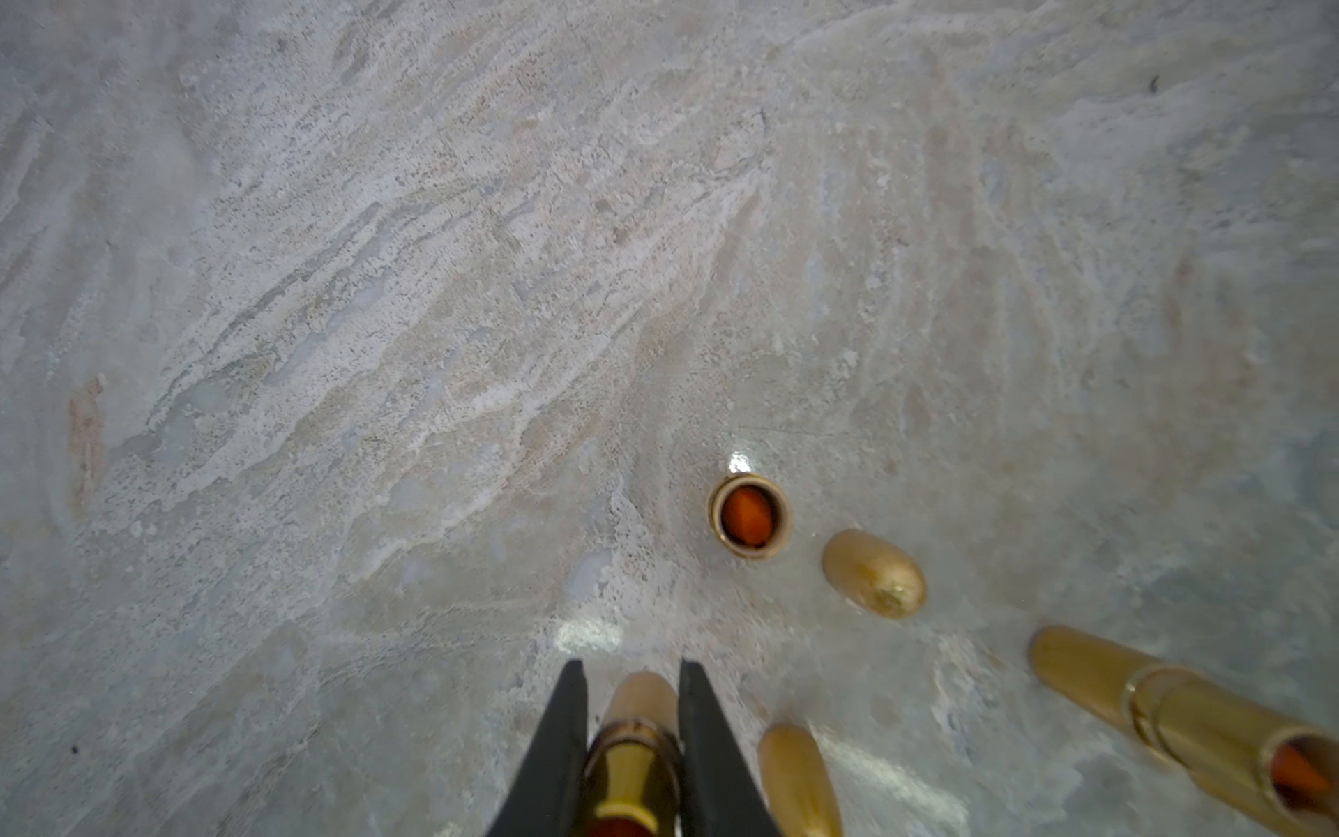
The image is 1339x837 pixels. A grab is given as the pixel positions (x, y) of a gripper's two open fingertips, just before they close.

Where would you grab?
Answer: [[706, 573], [780, 446]]

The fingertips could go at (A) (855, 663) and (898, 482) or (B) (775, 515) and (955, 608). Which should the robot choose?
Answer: A

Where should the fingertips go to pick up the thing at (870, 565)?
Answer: [[831, 628], [886, 502]]

